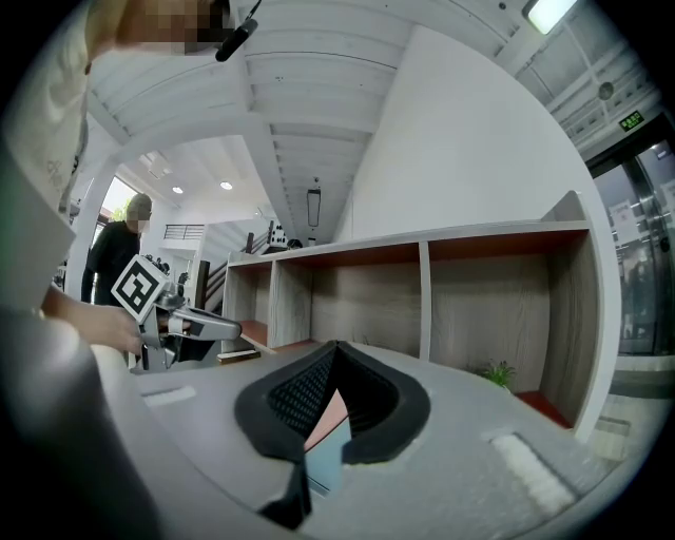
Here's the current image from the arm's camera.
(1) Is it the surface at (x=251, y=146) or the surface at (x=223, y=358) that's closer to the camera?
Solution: surface at (x=223, y=358)
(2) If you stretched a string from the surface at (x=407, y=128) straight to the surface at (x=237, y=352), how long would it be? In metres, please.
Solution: 1.368
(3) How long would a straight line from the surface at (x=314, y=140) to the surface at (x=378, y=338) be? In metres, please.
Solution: 2.063
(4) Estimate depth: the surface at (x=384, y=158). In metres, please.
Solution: 1.037
